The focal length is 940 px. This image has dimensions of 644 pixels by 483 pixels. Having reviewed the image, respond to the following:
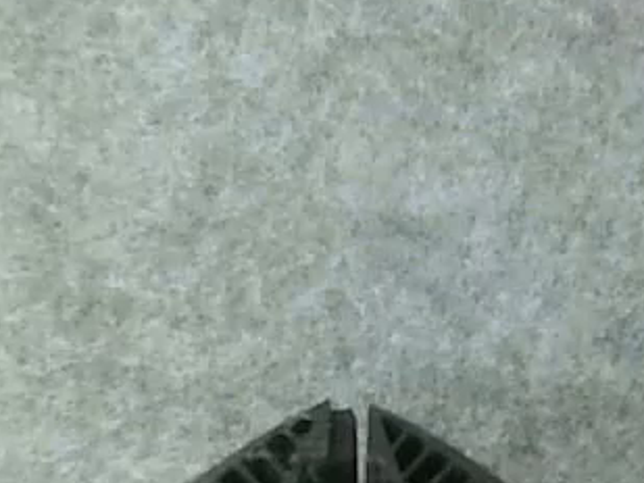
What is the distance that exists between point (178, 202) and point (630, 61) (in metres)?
0.069

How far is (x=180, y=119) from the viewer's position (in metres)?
0.140

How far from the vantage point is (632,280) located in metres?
0.133

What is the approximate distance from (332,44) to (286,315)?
40 mm

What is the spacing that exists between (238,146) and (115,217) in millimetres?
20

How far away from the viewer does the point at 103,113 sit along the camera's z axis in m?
0.141

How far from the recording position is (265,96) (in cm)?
14.0

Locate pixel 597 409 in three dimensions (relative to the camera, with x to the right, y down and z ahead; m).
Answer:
(0.039, 0.024, 0.131)

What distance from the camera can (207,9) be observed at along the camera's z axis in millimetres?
142

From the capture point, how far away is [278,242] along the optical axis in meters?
0.137

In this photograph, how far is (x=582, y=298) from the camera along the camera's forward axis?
0.436ft

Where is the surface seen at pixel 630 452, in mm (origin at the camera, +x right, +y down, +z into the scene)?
(44, 30, 130)

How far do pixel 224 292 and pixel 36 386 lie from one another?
0.096 feet

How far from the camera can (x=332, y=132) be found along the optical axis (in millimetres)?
138

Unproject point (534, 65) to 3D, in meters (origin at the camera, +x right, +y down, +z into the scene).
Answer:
(0.031, -0.026, 0.137)

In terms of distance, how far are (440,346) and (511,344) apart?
10 mm

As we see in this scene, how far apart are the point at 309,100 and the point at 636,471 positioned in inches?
2.80

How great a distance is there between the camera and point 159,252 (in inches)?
5.44
